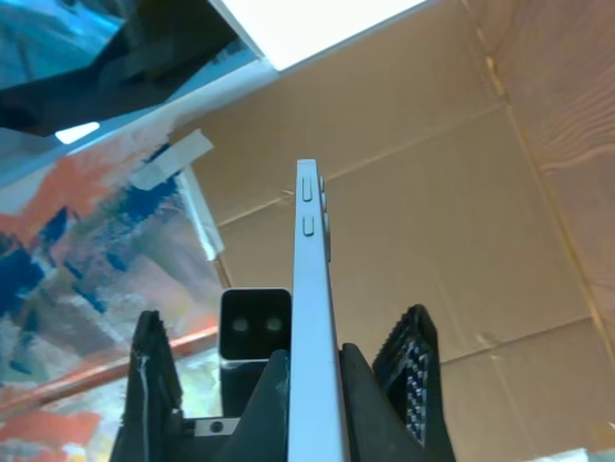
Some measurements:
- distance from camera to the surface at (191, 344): 32.7 inches
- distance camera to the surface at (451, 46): 27.7 inches
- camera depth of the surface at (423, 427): 5.4 inches
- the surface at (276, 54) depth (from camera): 28.7 inches
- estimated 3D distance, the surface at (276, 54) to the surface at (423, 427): 27.8 inches
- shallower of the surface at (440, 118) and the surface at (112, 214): The surface at (440, 118)
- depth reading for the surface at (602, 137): 18.3 inches
